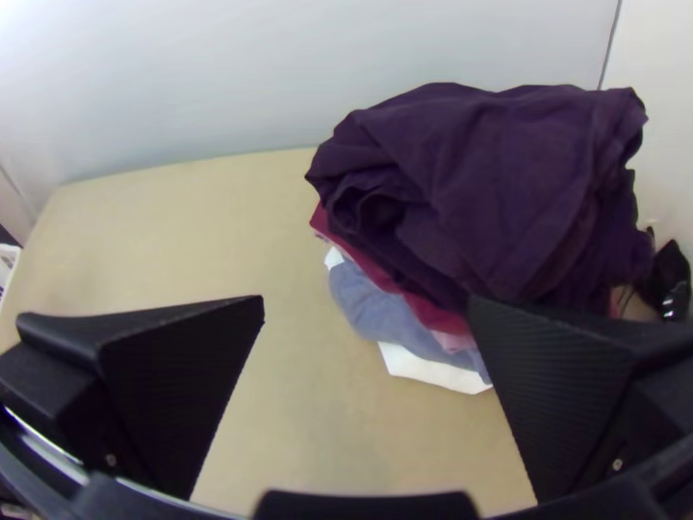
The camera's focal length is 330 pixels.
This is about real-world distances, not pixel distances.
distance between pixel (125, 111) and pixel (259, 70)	342 millimetres.
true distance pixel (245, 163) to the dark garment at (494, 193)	540 millimetres.
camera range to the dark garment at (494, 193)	161 millimetres.
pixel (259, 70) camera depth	503 millimetres.
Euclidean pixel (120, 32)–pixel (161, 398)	683 millimetres.
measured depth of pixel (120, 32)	399 millimetres.
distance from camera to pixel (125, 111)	556 millimetres.
